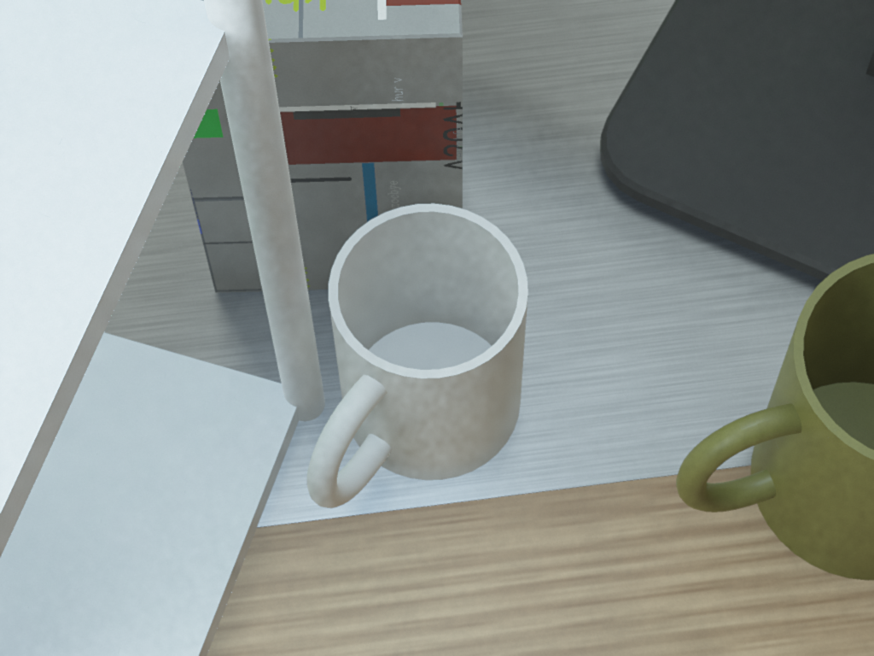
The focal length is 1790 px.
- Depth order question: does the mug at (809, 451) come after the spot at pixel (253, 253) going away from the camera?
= no
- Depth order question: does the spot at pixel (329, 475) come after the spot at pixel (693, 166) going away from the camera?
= no
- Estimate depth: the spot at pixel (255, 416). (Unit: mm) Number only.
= 642
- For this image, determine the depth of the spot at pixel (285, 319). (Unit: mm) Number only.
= 584
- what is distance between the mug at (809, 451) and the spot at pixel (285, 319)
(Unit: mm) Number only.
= 173
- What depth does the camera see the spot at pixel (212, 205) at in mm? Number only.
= 623
